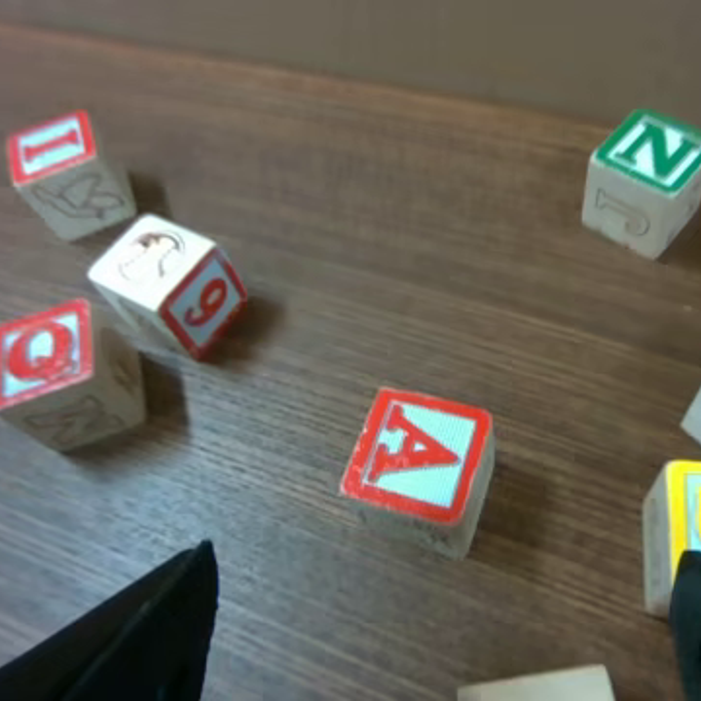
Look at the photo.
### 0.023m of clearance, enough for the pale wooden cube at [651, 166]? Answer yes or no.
no

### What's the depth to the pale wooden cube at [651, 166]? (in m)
0.190m

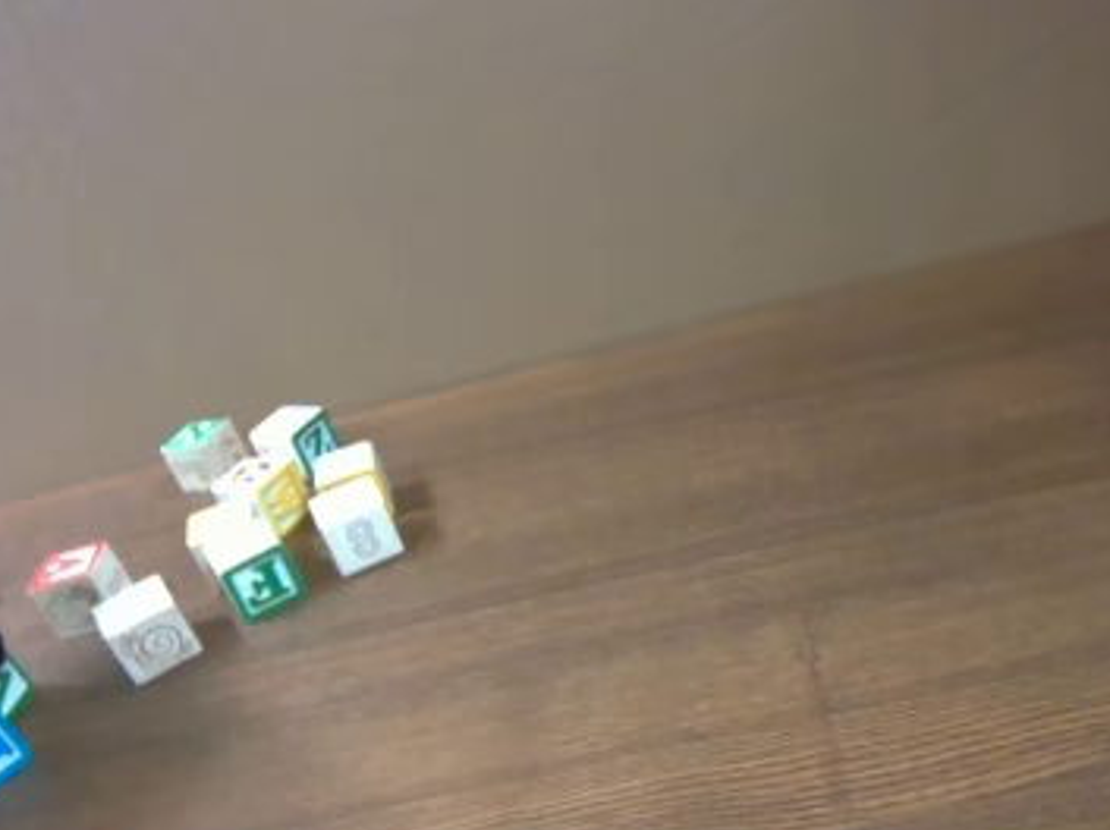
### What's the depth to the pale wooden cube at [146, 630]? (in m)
0.423m

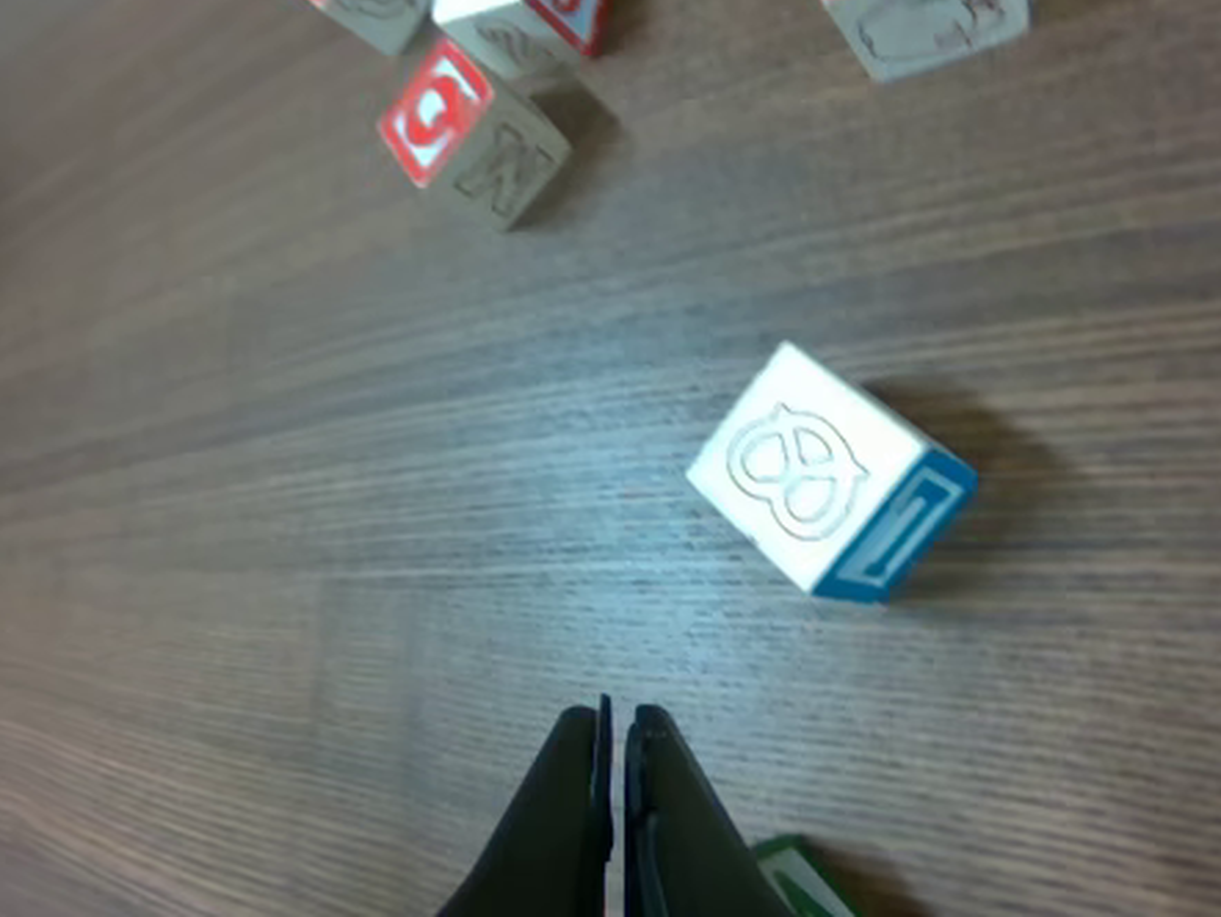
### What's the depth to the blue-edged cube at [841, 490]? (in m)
0.136m

